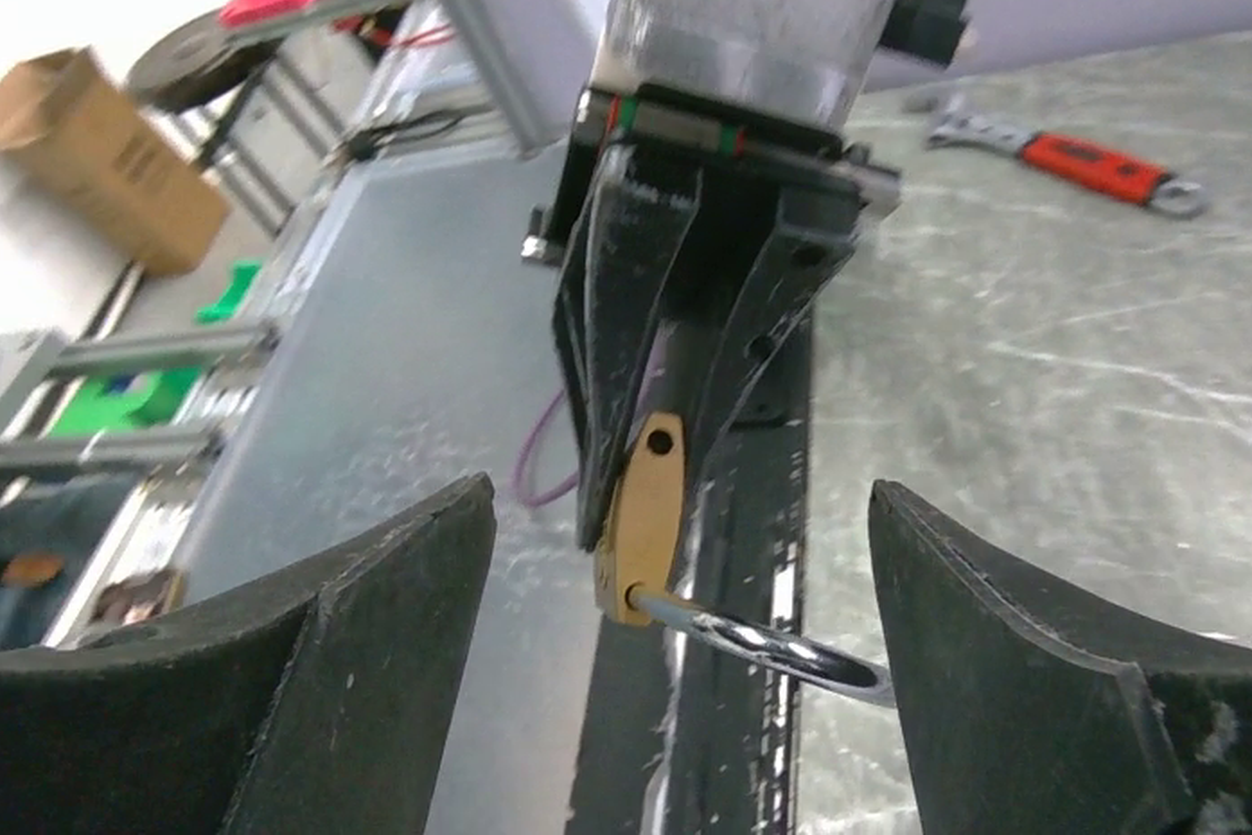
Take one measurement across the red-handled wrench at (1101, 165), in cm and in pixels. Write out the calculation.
True size ≈ 21.4 cm
Edges: (935, 118), (1206, 195)
Size in the image = √((1206 - 935)² + (195 - 118)²) = 282 px
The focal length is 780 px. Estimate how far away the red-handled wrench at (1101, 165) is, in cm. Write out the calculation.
Distance = focal length × true size / size in the image = 780 × 21.4 / 282 = 59.2 cm
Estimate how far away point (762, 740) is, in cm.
41.6
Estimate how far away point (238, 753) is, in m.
0.070
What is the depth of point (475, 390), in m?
0.626
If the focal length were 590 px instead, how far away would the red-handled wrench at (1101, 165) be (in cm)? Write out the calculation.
Distance = focal length × true size / size in the image = 590 × 21.4 / 282 = 44.8 cm
